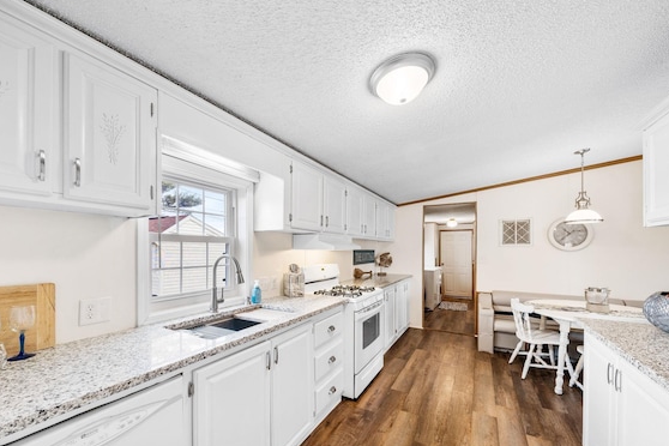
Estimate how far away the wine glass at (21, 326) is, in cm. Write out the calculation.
Edges: (22, 305), (21, 360)
Physical size ≈ 21.7 cm
Size in pixels = sqrt((22 - 21)^2 + (360 - 305)^2) = 55 px
Focal length ≈ 280 px
Depth = focal length * physical size / size in pixels = 280 * 21.7 / 55 = 110.5 cm
